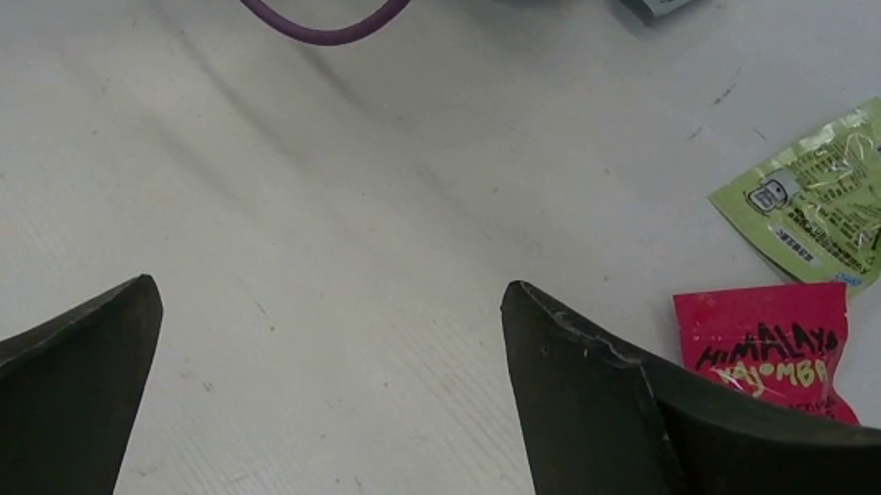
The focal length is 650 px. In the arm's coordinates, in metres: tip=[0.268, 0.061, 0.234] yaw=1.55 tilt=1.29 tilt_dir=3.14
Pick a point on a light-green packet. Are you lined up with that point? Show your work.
Light-green packet: pixel (812, 192)
Going straight down, the gripper lands at: (363, 411)
Error right in the picture ~ 0.259 m
Error up in the picture ~ 0.119 m
Picture right, in the arm's axes = (cos(yaw), sin(yaw)) = (cos(1.55), sin(1.55)) = (0.021, 1.000)
Picture up, in the arm's axes = (-sin(yaw), cos(yaw)) = (-1.000, 0.021)
Move = error right * picture right + error up * picture up = 0.259 * (0.021, 1.000) + 0.119 * (-1.000, 0.021) = (-0.114, 0.261) m
Goal = tip + move = (0.268, 0.061) + (-0.114, 0.261) = (0.154, 0.322) m
Distance to move = sqrt((-0.114)**2 + 0.261**2) = 0.285 m
Lined up (within 0.02 m)? 0.285 >= 0.02, so no
